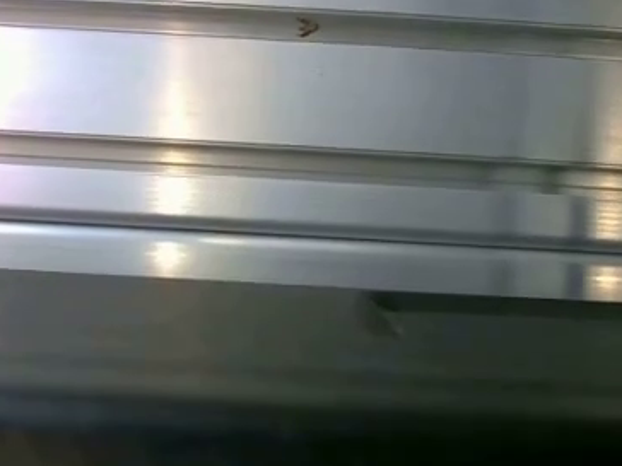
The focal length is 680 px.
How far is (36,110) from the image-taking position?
205 mm

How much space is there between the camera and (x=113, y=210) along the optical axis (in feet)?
0.69

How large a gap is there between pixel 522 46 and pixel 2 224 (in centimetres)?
16.4

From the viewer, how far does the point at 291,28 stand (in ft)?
0.66

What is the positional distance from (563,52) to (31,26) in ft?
0.51

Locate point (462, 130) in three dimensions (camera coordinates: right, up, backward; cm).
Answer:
(4.5, 3.0, -20.0)

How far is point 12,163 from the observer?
0.21m

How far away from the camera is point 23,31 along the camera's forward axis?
205 mm

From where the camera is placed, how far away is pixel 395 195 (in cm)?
20.6

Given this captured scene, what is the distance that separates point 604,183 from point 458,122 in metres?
0.05

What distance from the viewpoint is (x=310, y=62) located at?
0.659 ft

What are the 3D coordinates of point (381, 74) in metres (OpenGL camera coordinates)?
(0.021, 0.047, -0.200)

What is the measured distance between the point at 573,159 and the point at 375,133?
2.37 inches

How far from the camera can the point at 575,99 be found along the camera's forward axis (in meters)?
0.20

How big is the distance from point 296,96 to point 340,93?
0.043 ft

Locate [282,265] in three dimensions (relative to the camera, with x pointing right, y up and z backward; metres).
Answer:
(-0.008, -0.010, -0.209)

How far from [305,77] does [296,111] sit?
0.01 metres

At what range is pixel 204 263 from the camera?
209 millimetres
